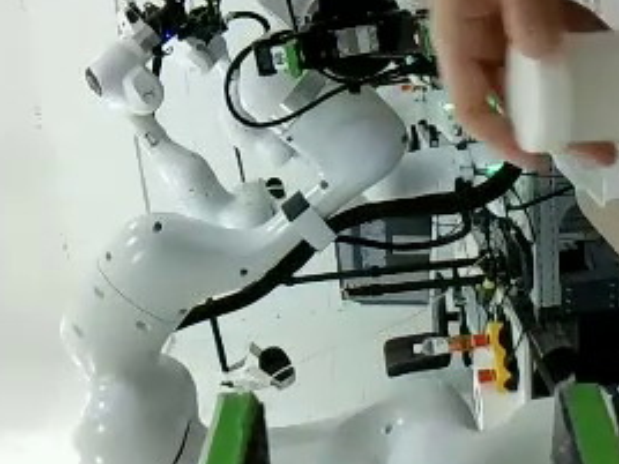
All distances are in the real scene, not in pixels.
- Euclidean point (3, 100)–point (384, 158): 3.78 metres
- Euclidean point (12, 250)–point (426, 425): 4.01 metres
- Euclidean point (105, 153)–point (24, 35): 0.74 metres
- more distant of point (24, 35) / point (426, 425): Point (24, 35)
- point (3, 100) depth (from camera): 4.13 metres
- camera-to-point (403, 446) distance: 0.84 metres
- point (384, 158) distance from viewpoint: 0.79 metres
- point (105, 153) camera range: 4.25 metres
